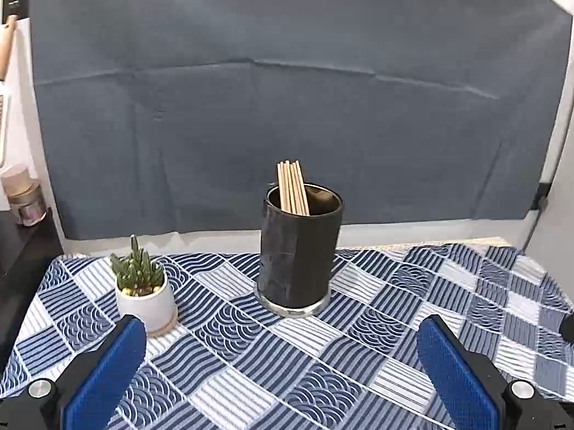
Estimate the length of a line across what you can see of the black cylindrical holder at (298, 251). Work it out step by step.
True span ≈ 10.1 cm
Edges: (260, 246), (334, 252)
Span in pixels = √((334 − 260)² + (252 − 246)²) = 74 px
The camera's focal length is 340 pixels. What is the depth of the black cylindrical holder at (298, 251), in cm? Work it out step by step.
Depth = focal length × true span / span in pixels = 340 × 10.1 / 74 = 46.4 cm
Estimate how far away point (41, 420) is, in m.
0.05
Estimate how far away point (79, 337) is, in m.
0.39
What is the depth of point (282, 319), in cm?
47.0
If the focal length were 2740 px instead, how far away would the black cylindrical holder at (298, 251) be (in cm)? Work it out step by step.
Depth = focal length × true span / span in pixels = 2740 × 10.1 / 74 = 374.0 cm
